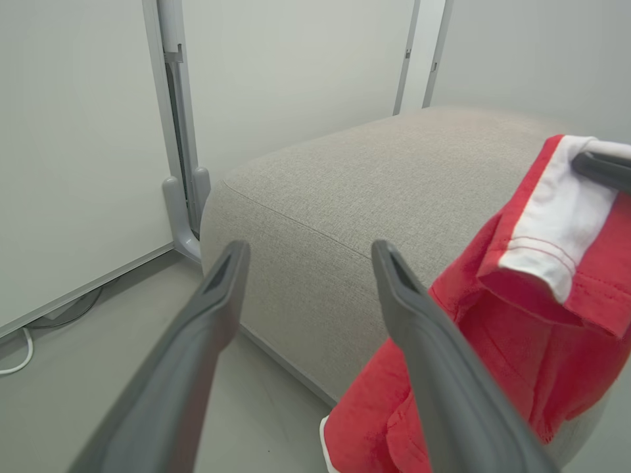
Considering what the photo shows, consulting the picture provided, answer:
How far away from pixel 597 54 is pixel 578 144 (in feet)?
3.66

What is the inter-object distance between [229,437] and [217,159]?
0.58m

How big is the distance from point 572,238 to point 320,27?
0.94 meters

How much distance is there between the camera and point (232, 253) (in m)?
0.09

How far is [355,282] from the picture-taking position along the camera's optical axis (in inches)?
13.37

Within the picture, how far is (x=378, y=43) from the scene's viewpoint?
112.3 centimetres

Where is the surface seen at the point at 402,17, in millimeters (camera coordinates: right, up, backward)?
(335, 841, -1179)

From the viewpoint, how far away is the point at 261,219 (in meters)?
0.42

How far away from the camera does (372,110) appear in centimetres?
128.9

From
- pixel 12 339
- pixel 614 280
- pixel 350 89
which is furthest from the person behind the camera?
pixel 350 89

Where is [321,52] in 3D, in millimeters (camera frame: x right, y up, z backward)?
(18, 538, -912)

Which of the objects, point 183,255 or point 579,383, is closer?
point 579,383

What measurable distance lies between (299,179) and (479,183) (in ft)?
0.82

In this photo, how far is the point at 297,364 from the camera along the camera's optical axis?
46.0cm

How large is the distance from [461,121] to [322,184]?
48.3 centimetres

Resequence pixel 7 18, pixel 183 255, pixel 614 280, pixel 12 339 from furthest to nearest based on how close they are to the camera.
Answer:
pixel 183 255, pixel 12 339, pixel 7 18, pixel 614 280

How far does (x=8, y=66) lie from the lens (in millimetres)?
418

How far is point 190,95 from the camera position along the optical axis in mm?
657

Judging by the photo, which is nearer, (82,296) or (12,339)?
(12,339)

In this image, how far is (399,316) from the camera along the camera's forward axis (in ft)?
0.25

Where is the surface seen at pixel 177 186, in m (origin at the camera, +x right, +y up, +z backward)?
(-0.304, 0.111, -0.709)

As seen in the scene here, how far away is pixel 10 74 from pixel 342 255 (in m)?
0.53
